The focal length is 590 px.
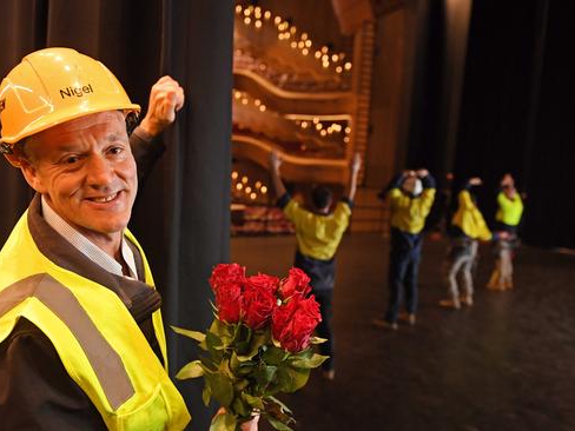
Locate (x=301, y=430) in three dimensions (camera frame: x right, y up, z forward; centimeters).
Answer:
(10, -153, 420)

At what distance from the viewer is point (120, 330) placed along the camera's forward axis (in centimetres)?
132

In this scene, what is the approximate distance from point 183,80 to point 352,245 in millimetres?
10972

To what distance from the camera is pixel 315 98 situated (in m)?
18.6

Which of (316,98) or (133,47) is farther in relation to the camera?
(316,98)

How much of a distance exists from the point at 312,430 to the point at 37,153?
3385 millimetres

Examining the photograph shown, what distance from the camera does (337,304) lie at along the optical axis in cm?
771

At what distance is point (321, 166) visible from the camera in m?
17.9

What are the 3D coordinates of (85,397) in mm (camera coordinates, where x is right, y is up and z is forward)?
(-415, -374, 1204)

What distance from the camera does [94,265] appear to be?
4.45 feet

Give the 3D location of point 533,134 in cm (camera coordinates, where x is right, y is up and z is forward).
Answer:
(636, 209, 1527)

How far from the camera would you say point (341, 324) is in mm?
6853

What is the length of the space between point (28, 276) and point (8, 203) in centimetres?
205

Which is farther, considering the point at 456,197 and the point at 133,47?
the point at 456,197

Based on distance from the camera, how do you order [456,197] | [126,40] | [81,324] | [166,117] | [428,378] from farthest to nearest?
[456,197]
[428,378]
[126,40]
[166,117]
[81,324]

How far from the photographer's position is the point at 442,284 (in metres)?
9.32

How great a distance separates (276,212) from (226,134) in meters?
12.1

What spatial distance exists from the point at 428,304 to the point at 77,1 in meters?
6.62

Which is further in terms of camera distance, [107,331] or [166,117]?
[166,117]

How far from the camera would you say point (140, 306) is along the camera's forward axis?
142cm

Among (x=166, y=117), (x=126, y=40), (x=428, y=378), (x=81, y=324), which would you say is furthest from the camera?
(x=428, y=378)

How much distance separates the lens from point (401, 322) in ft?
23.2

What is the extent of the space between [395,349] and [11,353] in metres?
5.38
